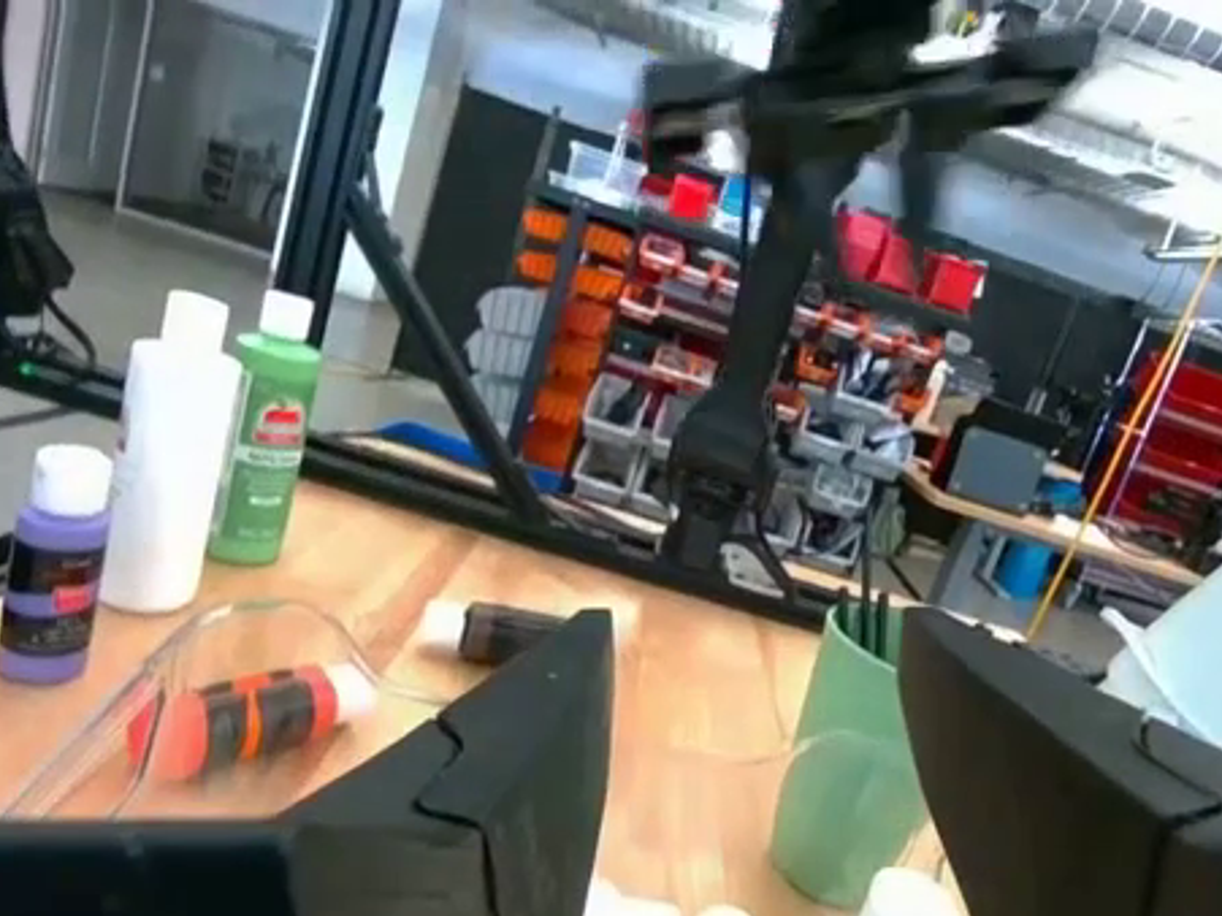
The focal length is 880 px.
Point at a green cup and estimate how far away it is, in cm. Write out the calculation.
Location: (854, 814)
Endpoints: (828, 904), (901, 612)
Size in the image = sqrt((901 - 828)**2 + (904 - 612)**2) = 301 px
True size ~ 13.7 cm
Distance = focal length * true size / size in the image = 880 * 13.7 / 301 = 40.1 cm
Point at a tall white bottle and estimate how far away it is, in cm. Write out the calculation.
Location: (185, 378)
Endpoints: (148, 611), (197, 292)
Size in the image = sqrt((197 - 148)**2 + (611 - 292)**2) = 323 px
True size ~ 16.4 cm
Distance = focal length * true size / size in the image = 880 * 16.4 / 323 = 44.7 cm
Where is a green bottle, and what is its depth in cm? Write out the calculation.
Location: (280, 361)
Endpoints: (252, 565), (283, 293)
Size in the image = sqrt((283 - 252)**2 + (565 - 293)**2) = 274 px
True size ~ 16.3 cm
Distance = focal length * true size / size in the image = 880 * 16.3 / 274 = 52.4 cm
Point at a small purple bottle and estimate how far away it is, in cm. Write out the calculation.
Location: (47, 605)
Endpoints: (37, 682), (74, 446)
Size in the image = sqrt((74 - 37)**2 + (682 - 446)**2) = 239 px
True size ~ 10.3 cm
Distance = focal length * true size / size in the image = 880 * 10.3 / 239 = 37.9 cm
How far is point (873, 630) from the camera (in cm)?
42.0
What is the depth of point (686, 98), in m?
0.33
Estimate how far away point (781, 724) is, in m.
0.55
